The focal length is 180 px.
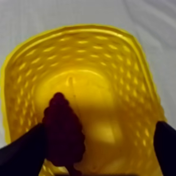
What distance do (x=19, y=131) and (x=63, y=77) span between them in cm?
13.1

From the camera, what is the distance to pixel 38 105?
0.950ft

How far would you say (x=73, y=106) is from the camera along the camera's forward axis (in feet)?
0.979

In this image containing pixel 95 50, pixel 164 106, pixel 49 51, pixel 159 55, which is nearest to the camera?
pixel 49 51

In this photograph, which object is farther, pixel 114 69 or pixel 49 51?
pixel 114 69

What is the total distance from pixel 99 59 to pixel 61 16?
0.137m

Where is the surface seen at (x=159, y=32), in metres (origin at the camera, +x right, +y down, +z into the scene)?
(0.150, -0.121, 0.355)

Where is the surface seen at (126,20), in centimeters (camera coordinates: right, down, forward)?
(7.9, -14.3, 35.8)

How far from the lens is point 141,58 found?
0.737 feet

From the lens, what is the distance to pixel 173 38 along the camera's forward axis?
1.159ft

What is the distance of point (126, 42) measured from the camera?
23.8 centimetres

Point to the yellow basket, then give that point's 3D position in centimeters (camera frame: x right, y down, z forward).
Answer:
(85, 51), at (-0.4, -5.7, 27.8)

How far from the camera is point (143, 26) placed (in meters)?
0.356

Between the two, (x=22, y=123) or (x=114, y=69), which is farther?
(x=114, y=69)

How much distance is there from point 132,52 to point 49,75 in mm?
142

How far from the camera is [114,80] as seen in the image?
29.9cm

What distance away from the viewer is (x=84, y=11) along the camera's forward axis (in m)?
0.358

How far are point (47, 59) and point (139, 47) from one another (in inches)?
5.28
